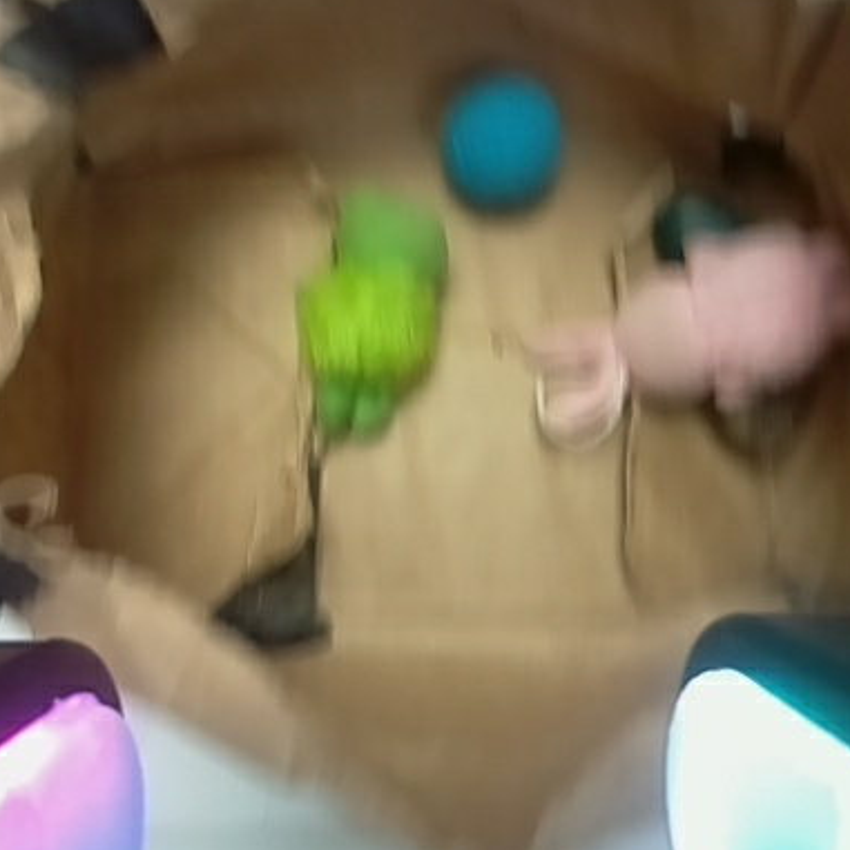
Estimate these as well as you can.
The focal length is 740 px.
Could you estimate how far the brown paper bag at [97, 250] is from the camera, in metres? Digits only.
0.261
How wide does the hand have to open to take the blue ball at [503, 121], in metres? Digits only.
0.039
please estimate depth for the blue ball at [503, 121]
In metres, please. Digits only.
0.234
